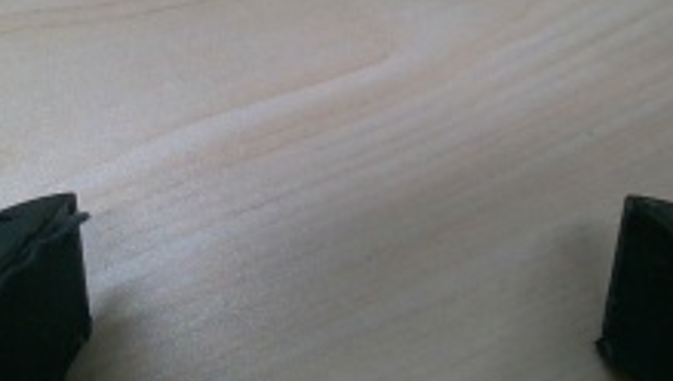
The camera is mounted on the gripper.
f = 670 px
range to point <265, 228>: 11.0 cm
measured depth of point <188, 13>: 13.2 cm
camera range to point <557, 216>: 11.5 cm
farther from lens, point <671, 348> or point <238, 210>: Point <238, 210>
